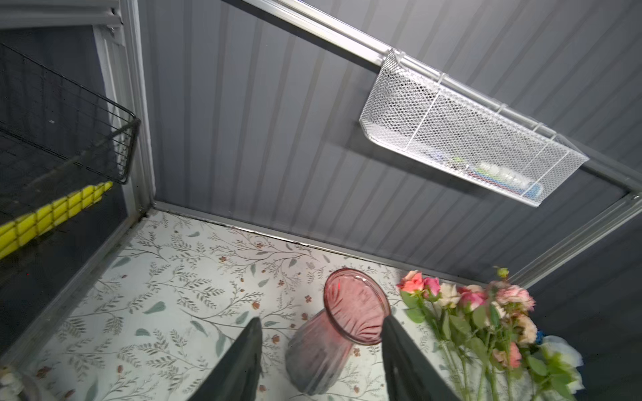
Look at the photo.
foreground pick, the point at [149, 243] vs the point at [552, 178] = the point at [552, 178]
farther of the point at [539, 15] and the point at [428, 213] = the point at [428, 213]
range to the pink vase seen at [312, 354] = 33.7 centimeters
range the pink vase seen at [312, 354] to the point at [149, 243] = 40.2 centimeters
the point at [215, 266]-the point at [421, 96] closer to camera = the point at [421, 96]
the point at [174, 384] range from camera = 33.7 centimeters
the point at [539, 15]–the point at [174, 384] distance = 81.1 centimeters
